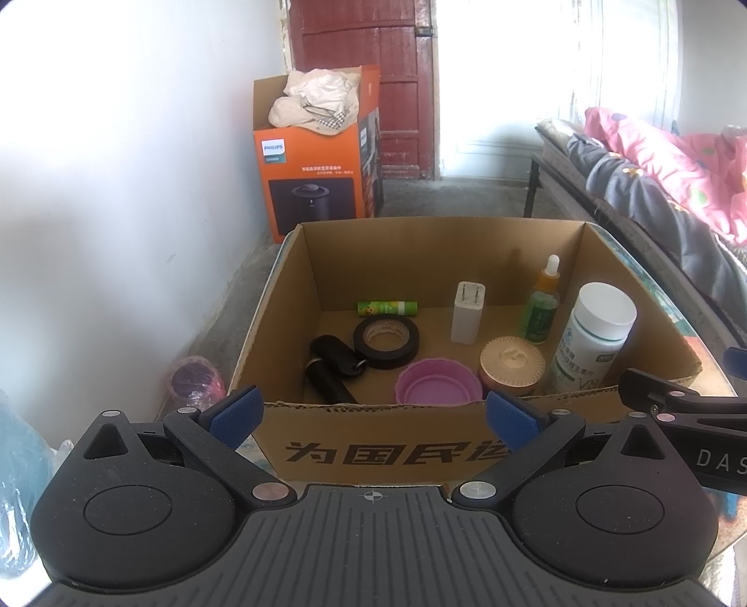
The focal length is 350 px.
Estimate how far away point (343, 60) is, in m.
1.571
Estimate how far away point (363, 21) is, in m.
1.408
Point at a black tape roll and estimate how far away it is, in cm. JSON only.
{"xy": [385, 341], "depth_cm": 34.1}
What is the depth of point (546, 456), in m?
0.069
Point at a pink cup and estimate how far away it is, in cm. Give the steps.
Position in the image: (438, 386)
Edge pixels: (396, 381), (480, 381)
Span in pixels = 480 − 396 = 84 px
Actual span ≈ 6.9 cm
Depth = focal length × actual span ÷ span in pixels = 350 × 6.9 ÷ 84 = 28.8 cm
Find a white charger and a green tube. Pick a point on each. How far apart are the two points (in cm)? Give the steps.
White charger: at (468, 312), depth ≈ 31.8 cm
Green tube: at (386, 307), depth ≈ 37.6 cm
Offset in the image plane ≈ 7.4 cm
Depth offset = 37.6 − 31.8 = 5.8 cm
Straight-line distance = √(offset in the image plane² + depth offset²) = √(7.4² + 5.8²) = 9.4 cm
